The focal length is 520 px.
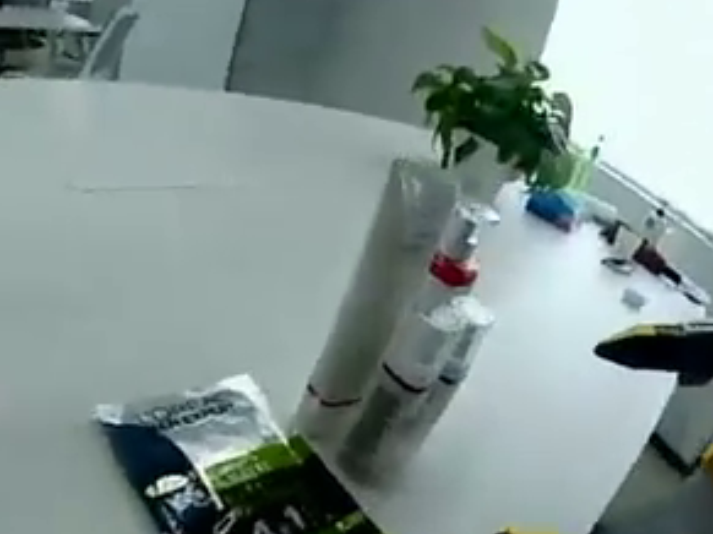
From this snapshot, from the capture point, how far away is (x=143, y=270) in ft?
1.407

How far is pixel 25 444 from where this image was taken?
233mm

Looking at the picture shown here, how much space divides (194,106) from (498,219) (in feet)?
2.223

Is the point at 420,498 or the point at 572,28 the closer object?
the point at 420,498

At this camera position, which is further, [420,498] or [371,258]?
[420,498]

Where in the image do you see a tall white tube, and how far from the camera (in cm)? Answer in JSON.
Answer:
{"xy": [378, 300], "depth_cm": 29.0}

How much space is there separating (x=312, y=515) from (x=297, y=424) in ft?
0.240

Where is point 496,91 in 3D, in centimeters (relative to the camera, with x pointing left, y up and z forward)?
(-31.6, 37.0, 104.5)

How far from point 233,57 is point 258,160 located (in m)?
3.514

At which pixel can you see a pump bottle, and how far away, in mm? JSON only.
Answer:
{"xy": [432, 331], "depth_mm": 272}

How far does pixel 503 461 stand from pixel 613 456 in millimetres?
164

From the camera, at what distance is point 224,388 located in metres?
0.340

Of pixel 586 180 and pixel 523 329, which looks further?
pixel 586 180

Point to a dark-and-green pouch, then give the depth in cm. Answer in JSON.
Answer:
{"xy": [243, 503], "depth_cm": 26.1}

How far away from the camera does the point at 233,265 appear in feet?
1.616

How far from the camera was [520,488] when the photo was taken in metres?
0.365

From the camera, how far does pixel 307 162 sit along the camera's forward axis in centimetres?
90.1

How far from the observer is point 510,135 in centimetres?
103.9

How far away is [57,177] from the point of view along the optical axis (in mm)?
529

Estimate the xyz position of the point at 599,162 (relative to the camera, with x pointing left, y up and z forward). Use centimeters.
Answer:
(-123.1, 51.4, 233.8)
